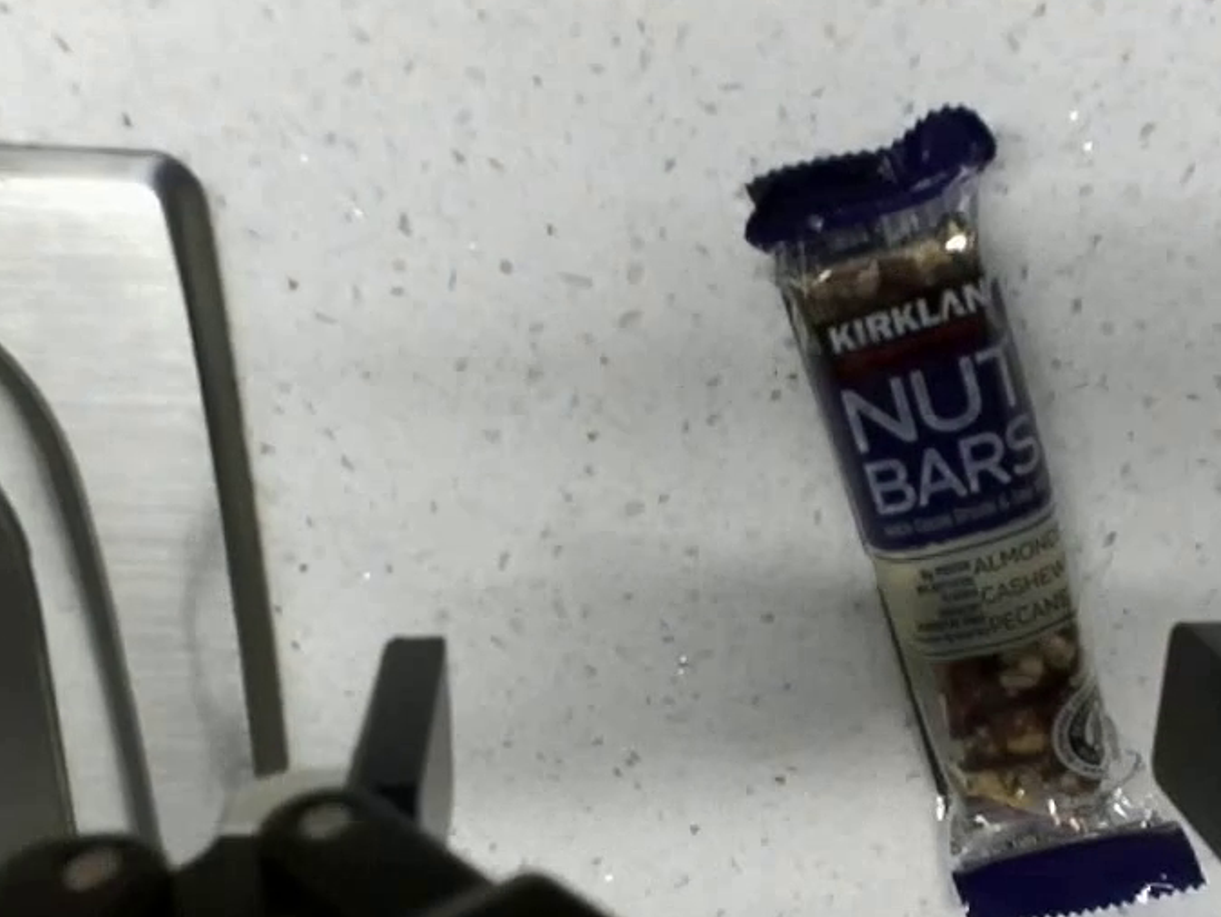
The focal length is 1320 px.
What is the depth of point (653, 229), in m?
0.239
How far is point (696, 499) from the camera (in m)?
0.259
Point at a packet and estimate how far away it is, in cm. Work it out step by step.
Location: (1062, 832)
Opposite edges: (860, 153), (1074, 912)
Size in pixels = sqrt((1074 - 860)^2 + (912 - 153)^2) = 789 px
True size: about 15.7 cm
Distance = focal length * true size / size in pixels = 1320 * 15.7 / 789 = 26.3 cm
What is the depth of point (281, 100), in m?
0.235
